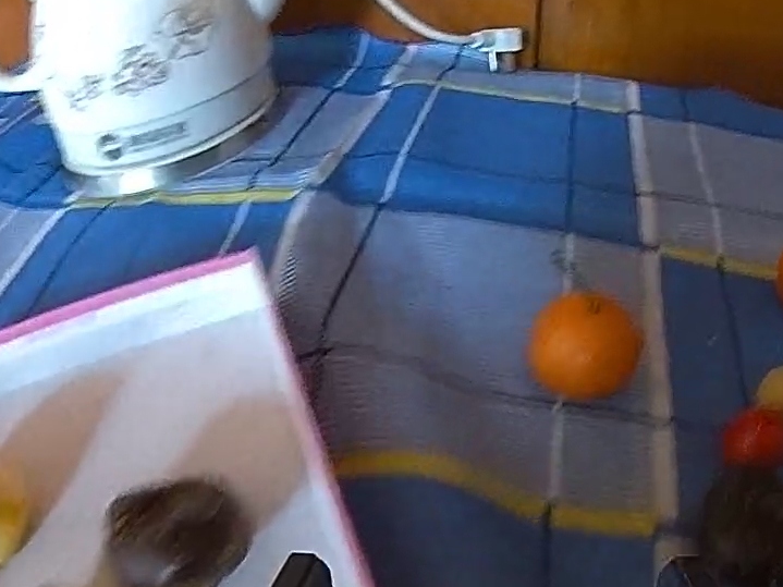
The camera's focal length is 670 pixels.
Should a gripper that must stay clear of the dark lumpy fruit at (x=179, y=537) avoid moving left from the orange at (x=584, y=345), as seen by the camera?
Answer:
yes
Once the image is turned upside down by a half-turn rotation, is the dark lumpy fruit at (x=179, y=537) on the left or right of the orange at (x=584, y=345)?
Answer:
right
